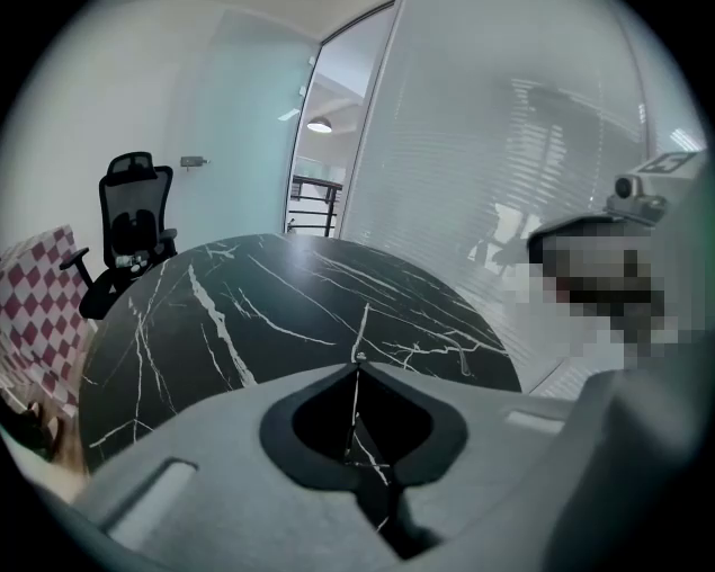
Point to the black marble table.

<224, 303>

What's the distance to pixel <265, 208> from the camera position? [cm] A rough figure will do. Digits only.

139

If you stretched a string from pixel <313, 133> straight to pixel <421, 277>, how long would it be? [cm] A rough figure will do. Digits only.

375

